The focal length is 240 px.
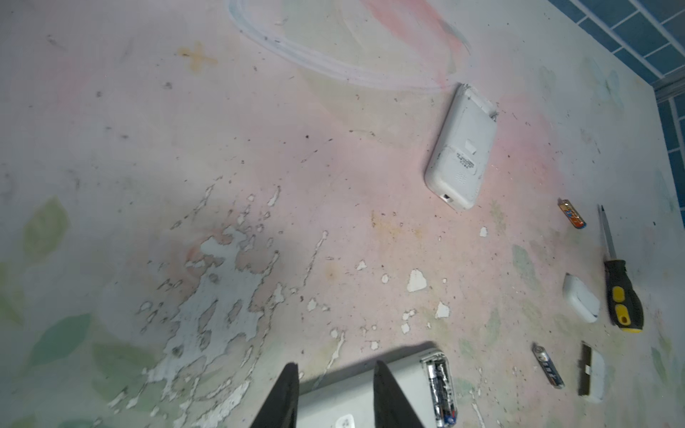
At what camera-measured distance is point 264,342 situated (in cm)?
15.7

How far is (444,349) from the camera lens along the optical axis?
208 millimetres

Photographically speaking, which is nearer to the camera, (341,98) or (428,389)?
(428,389)

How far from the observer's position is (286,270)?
0.555 feet

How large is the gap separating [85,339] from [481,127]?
1.137 ft

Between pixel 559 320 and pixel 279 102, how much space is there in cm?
36.3

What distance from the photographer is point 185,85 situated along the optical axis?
16.6 cm

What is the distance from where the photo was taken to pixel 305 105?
0.20 meters

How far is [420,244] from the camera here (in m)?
0.22

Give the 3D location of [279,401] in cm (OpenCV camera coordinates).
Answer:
(-1.6, 4.8, 7.4)

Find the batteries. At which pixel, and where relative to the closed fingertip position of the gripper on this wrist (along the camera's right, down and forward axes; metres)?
(441, 389), offset (0.084, 0.060, 0.089)

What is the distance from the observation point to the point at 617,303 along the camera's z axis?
304 millimetres

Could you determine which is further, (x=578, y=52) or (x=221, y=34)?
(x=578, y=52)

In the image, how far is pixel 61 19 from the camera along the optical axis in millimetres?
146

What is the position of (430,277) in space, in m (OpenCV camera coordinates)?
(0.087, 0.037, 0.214)

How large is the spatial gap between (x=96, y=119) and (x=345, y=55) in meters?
0.19

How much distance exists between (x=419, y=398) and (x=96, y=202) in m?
0.24

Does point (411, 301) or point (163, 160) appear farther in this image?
point (411, 301)
